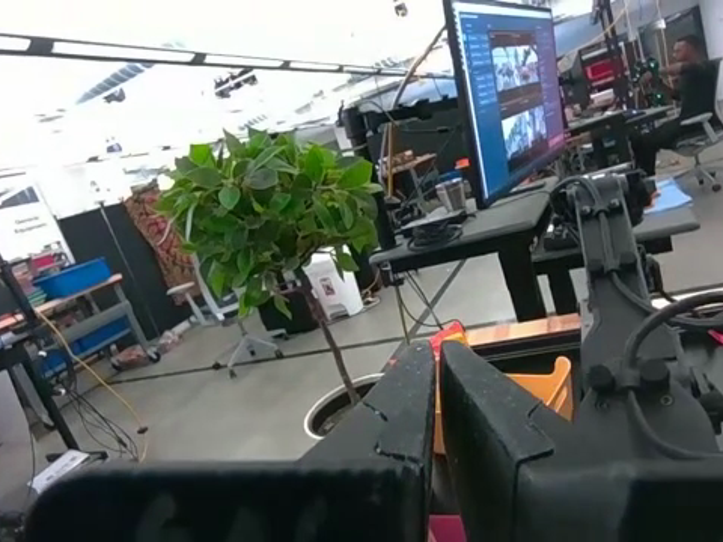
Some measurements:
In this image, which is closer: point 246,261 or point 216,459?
point 246,261
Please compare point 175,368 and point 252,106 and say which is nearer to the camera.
point 175,368
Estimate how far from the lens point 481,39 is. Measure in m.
approximately 1.03 meters
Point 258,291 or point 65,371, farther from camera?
point 65,371
